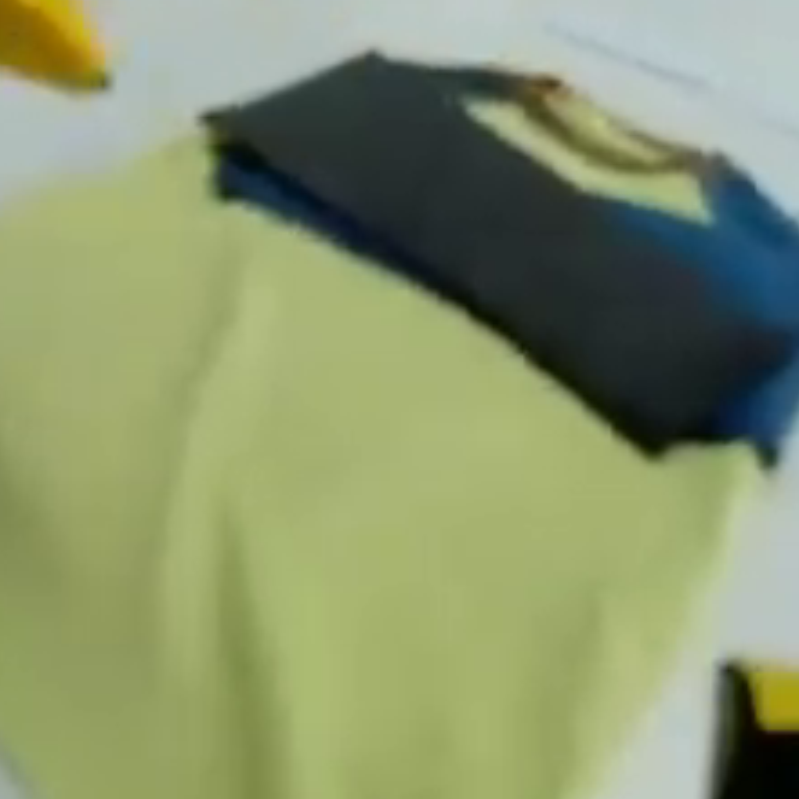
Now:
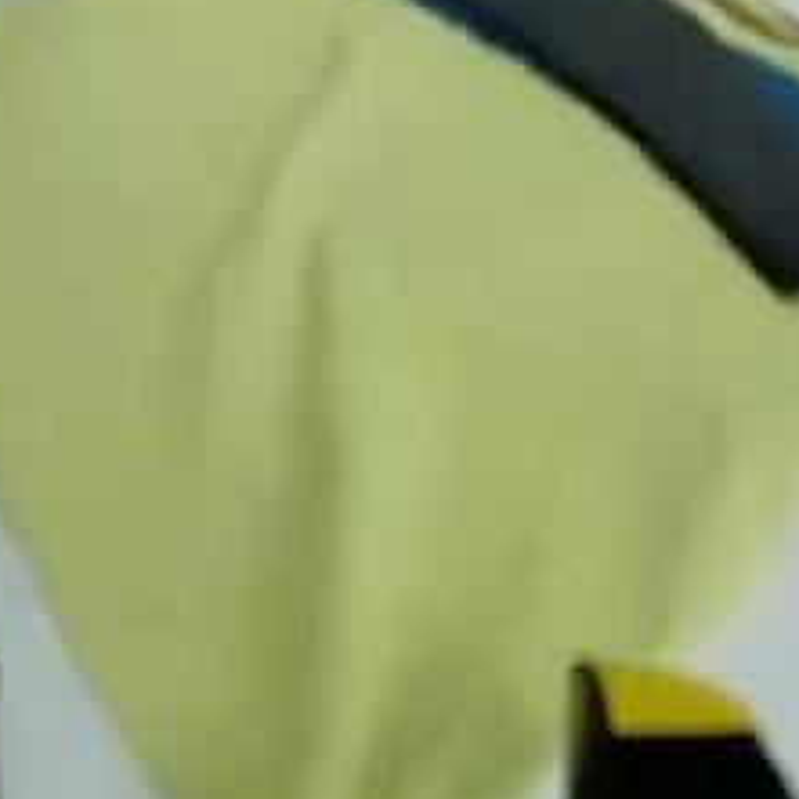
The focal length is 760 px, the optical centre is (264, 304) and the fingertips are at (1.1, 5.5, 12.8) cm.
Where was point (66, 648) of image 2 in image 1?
out of view
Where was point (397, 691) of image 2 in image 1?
out of view
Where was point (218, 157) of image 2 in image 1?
[128, 428]
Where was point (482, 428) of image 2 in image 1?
[385, 646]
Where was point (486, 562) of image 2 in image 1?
[405, 756]
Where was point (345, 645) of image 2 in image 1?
out of view
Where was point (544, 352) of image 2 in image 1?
[433, 567]
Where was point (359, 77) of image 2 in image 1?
[243, 321]
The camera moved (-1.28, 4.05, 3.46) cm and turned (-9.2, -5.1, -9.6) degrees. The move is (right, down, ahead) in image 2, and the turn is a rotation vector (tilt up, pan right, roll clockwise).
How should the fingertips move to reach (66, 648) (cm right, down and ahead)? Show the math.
Match in image 1: out of view, so can't triangulate
Depth by eye ≈ 13.9 cm
Right of the camera ≈ -4.0 cm
Down from the camera ≈ 7.0 cm
From the fingertips = (right, down, depth) − fingertips = (-4.0, 7.0, 13.9) − (1.1, 5.5, 12.8) = (-5.1, 1.5, 1.1) cm
Between the fingers? no
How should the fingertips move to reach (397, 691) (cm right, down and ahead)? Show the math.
Match in image 1: out of view, so can't triangulate
Depth by eye ≈ 13.0 cm
Right of the camera ≈ 2.5 cm
Down from the camera ≈ 7.4 cm
From the fingertips = (right, down, depth) − fingertips = (2.5, 7.4, 13.0) − (1.1, 5.5, 12.8) = (1.4, 1.9, 0.2) cm
Between the fingers? no
